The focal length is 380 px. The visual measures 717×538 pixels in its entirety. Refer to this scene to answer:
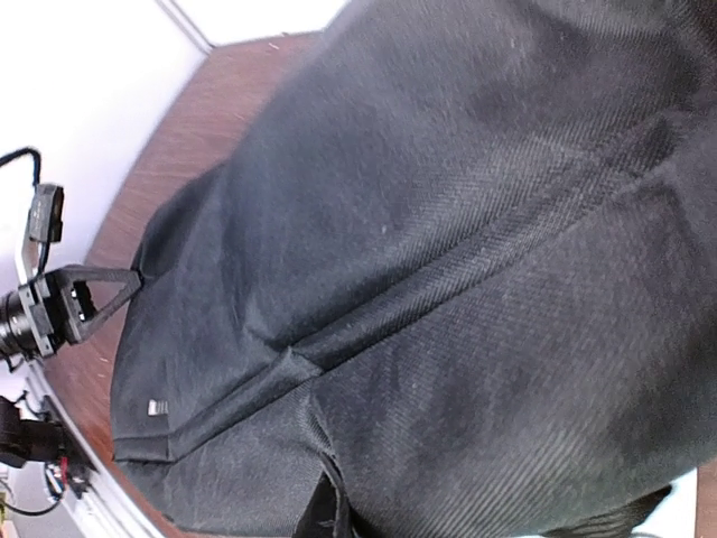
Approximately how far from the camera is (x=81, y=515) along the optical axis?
349mm

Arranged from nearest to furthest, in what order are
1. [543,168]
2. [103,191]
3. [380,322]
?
[543,168] → [380,322] → [103,191]

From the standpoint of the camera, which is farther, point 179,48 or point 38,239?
point 179,48

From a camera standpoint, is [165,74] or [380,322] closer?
[380,322]

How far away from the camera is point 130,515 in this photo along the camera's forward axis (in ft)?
1.067

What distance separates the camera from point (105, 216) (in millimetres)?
551

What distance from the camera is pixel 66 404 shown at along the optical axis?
17.02 inches

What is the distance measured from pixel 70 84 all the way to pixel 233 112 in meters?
0.328

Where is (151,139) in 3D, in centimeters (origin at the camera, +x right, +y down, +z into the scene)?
(-38.0, -22.7, 58.1)

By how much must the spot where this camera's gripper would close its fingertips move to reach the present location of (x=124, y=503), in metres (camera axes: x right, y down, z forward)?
(-0.291, 0.232, 0.241)

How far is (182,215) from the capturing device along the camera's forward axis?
341mm

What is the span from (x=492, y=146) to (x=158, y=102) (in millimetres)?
727

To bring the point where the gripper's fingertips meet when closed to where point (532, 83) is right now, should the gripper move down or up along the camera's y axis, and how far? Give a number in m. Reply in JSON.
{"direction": "up", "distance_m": 0.138}

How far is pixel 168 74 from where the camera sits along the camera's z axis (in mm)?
634

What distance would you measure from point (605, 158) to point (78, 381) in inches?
25.23

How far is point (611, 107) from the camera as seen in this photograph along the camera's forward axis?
0.128 meters

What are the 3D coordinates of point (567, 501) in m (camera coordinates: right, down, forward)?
(0.061, 0.070, 0.088)

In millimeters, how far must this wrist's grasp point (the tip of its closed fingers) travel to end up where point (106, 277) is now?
293

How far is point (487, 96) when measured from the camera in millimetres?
158

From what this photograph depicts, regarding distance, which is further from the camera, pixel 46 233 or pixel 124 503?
pixel 124 503

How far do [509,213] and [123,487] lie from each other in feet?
1.626

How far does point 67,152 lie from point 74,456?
49.3 centimetres

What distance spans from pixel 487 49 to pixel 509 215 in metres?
0.089

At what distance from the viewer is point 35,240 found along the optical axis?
0.791 feet

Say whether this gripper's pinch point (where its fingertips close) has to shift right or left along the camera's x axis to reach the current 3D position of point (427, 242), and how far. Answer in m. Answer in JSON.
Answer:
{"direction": "right", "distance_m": 0.025}

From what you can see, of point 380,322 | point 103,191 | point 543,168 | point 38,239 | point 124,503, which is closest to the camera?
point 543,168

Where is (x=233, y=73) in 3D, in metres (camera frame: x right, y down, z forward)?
(-0.220, -0.325, 0.558)
